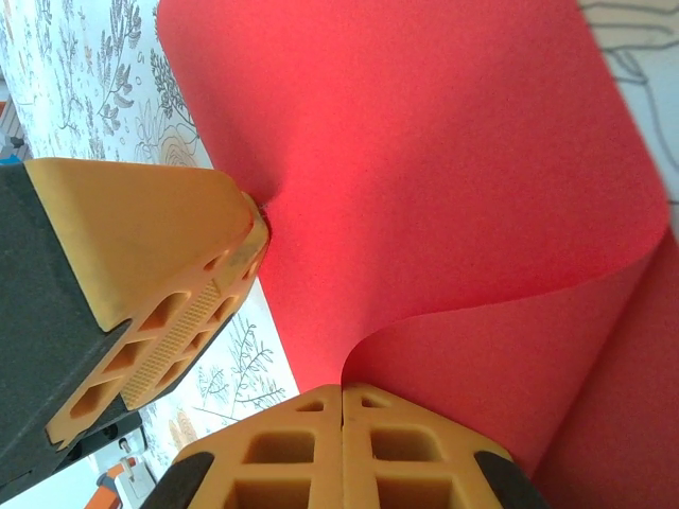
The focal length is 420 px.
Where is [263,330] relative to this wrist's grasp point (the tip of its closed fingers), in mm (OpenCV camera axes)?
(-25, -10, 37)

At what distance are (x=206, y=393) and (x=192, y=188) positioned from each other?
0.457 ft

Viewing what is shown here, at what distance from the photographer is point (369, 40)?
0.228ft

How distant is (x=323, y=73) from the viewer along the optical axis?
3.15 inches

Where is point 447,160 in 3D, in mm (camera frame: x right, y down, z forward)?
(16, -14, 64)

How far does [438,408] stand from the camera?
7.8cm

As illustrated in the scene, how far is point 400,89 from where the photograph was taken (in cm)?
6.7

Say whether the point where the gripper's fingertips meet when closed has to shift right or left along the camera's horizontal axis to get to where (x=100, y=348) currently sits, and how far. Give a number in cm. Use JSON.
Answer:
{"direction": "left", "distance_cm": 4.2}

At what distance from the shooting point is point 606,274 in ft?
0.170

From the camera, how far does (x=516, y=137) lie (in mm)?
55

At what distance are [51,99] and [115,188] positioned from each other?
12.15 inches

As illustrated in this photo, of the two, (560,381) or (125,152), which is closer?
(560,381)

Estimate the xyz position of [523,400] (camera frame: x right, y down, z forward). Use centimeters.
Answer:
(2.9, 2.3, 6.6)

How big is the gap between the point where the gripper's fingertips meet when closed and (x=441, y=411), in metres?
0.025

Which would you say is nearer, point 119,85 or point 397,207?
point 397,207

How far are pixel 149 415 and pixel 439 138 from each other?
371 mm

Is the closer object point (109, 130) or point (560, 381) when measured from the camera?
point (560, 381)

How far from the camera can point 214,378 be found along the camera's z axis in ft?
0.598

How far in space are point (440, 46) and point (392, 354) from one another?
0.185ft

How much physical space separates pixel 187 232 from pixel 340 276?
0.033 m

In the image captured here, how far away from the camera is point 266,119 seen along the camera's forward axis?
0.098 m

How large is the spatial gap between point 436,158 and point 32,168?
72 mm

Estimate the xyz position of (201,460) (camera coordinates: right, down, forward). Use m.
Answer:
(-0.021, 0.031, 0.062)

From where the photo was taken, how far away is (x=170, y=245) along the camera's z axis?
0.082 meters

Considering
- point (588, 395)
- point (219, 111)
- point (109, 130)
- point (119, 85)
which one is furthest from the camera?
point (109, 130)

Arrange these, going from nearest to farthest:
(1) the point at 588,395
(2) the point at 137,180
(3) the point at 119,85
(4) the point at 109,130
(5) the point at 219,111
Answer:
(1) the point at 588,395
(2) the point at 137,180
(5) the point at 219,111
(3) the point at 119,85
(4) the point at 109,130

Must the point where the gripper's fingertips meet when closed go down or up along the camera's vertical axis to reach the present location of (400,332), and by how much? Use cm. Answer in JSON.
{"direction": "up", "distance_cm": 1.9}
